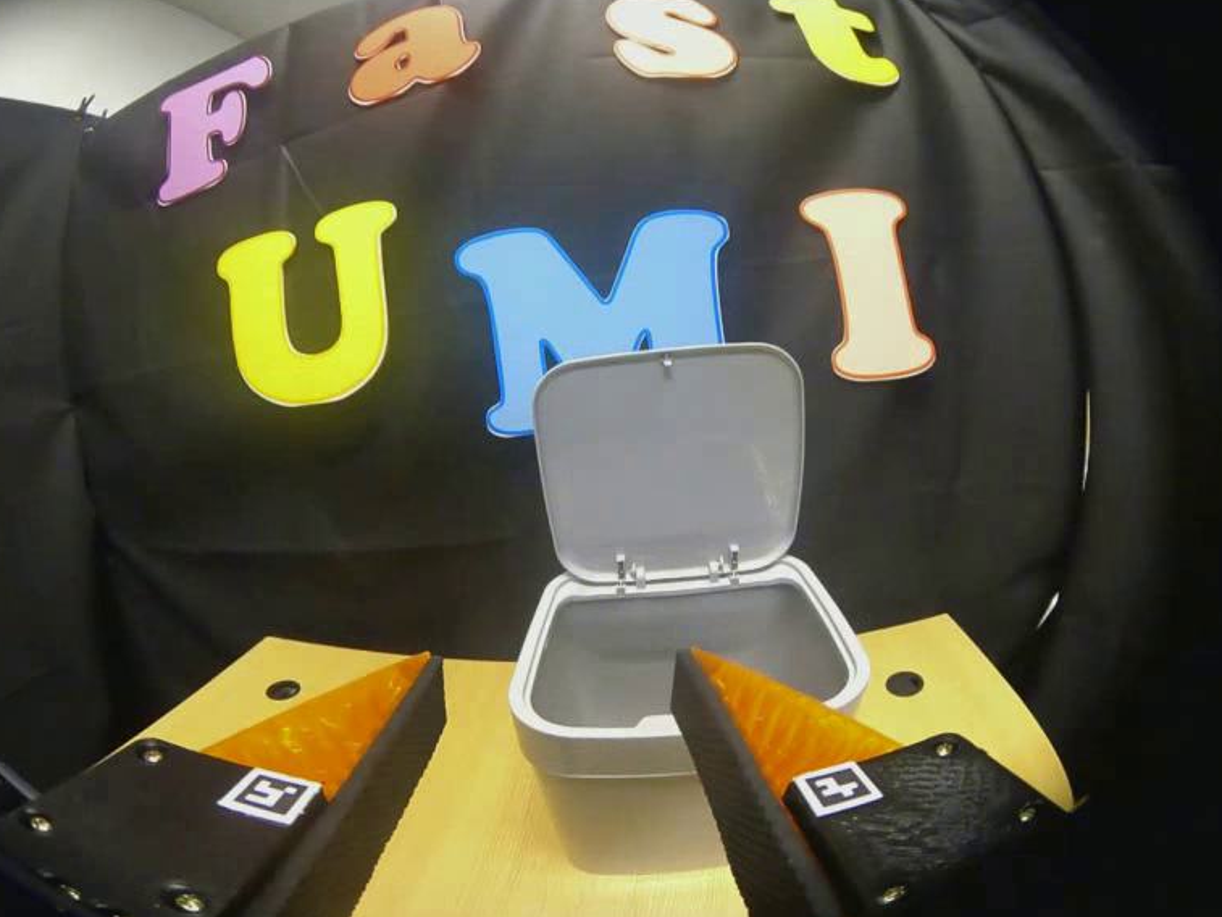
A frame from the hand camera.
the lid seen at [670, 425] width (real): 190 mm
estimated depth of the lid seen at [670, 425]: 341 mm
